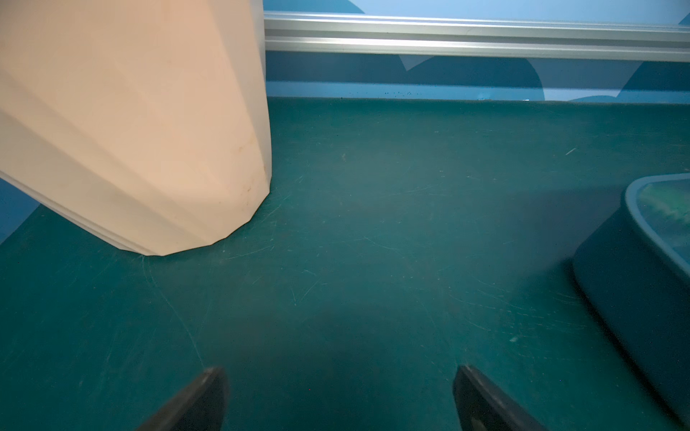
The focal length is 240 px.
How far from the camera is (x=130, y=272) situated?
0.177 m

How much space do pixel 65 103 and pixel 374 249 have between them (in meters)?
0.177

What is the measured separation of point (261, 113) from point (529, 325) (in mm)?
226

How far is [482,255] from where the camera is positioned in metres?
0.196

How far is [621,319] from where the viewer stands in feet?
0.493

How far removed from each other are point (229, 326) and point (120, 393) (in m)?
0.062

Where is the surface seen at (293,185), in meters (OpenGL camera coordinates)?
(-0.048, 0.037, -0.237)

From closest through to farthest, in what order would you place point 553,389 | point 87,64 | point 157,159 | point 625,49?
point 87,64 < point 157,159 < point 553,389 < point 625,49

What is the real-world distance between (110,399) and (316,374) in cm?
11.5

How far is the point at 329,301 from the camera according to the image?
0.170 m

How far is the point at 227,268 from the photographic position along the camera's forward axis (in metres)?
0.182

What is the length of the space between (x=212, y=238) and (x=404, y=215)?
16.1cm

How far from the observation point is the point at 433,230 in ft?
0.687

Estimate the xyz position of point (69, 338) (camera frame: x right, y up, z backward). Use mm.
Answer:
(-170, -65, -150)

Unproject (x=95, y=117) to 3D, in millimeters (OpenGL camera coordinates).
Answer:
(-95, 40, -93)

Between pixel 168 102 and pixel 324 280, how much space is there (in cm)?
13.1

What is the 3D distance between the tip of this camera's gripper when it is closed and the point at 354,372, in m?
0.058

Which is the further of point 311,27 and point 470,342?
point 311,27

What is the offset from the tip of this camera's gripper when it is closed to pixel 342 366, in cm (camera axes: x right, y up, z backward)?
(0.1, -2.8, -5.1)

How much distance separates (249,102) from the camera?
14.4 cm

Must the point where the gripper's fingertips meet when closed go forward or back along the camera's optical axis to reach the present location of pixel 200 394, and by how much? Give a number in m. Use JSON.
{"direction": "back", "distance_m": 0.018}

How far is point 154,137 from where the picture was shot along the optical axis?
4.40 inches

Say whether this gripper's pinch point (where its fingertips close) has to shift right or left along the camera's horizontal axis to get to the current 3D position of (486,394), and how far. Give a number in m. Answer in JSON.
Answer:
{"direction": "right", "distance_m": 0.042}

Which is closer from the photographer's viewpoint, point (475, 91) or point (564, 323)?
point (564, 323)

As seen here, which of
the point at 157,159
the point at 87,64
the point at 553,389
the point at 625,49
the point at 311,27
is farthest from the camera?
the point at 625,49

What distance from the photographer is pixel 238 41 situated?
12.0 cm

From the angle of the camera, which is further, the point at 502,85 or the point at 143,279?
the point at 502,85
